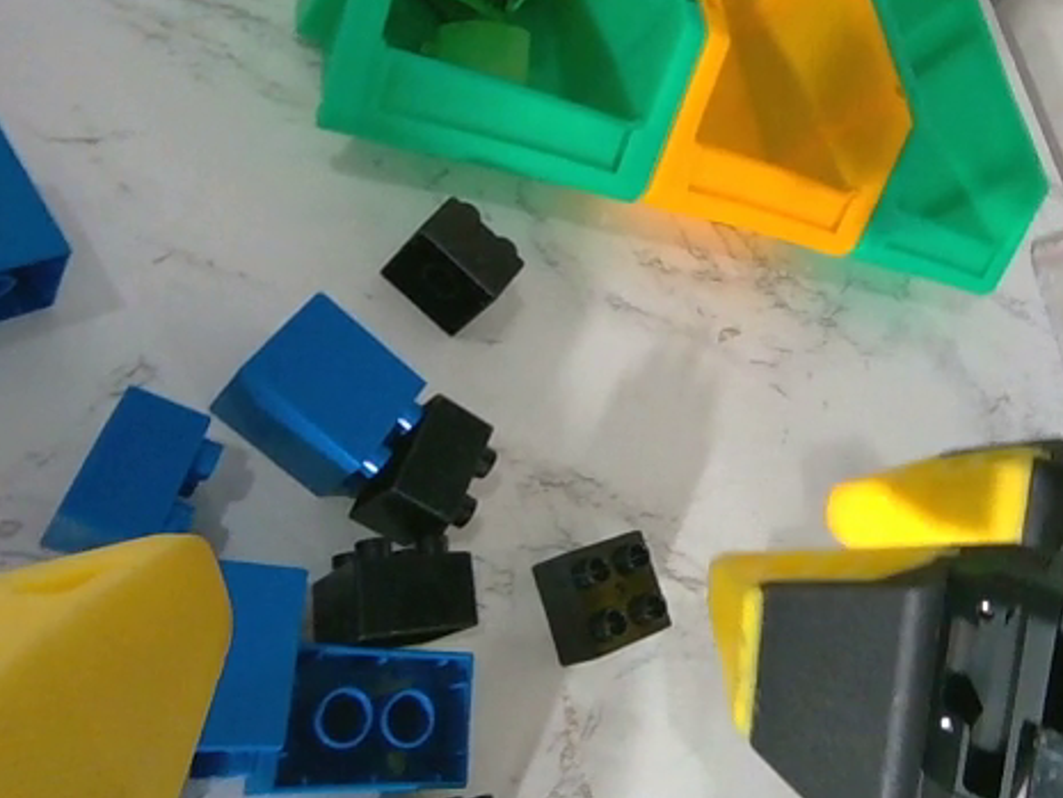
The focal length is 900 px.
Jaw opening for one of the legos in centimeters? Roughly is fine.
4 cm
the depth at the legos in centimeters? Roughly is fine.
23 cm
